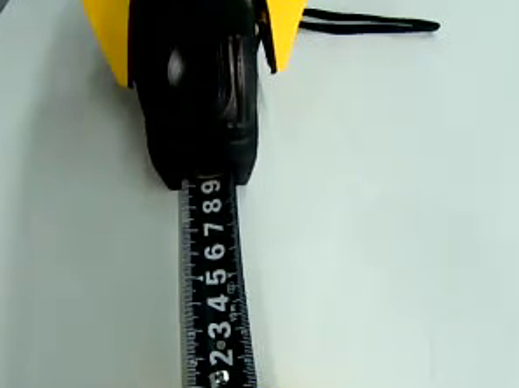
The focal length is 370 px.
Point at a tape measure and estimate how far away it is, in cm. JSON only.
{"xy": [221, 385], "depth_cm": 11.6}
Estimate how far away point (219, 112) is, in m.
0.123
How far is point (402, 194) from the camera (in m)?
0.155
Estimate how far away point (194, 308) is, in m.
0.129
